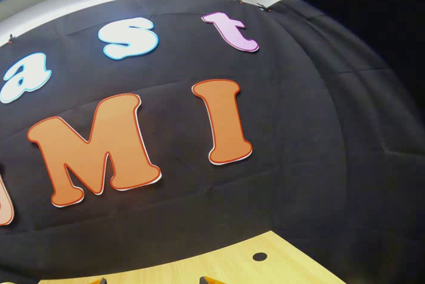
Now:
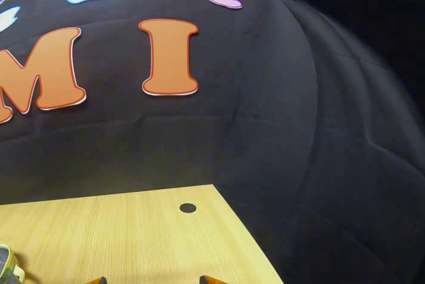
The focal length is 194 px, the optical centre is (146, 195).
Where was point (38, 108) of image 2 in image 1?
[113, 188]
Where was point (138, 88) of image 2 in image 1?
[206, 159]
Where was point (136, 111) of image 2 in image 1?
[206, 181]
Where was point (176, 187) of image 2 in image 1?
[242, 241]
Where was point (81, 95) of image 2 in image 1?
[156, 174]
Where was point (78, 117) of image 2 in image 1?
[154, 193]
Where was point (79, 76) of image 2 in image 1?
[151, 152]
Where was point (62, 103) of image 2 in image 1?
[139, 183]
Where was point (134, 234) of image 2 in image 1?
out of view
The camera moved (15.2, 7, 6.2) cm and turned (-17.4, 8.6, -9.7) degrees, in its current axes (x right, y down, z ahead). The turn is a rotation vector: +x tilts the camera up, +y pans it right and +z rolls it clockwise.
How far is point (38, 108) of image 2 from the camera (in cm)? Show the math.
Same point in image 1: (113, 188)
Lens distortion: too large to triangulate
Depth ≈ 45.1 cm
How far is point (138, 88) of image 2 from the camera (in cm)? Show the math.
Same point in image 1: (206, 159)
Lens distortion: too large to triangulate
Depth ≈ 46.1 cm
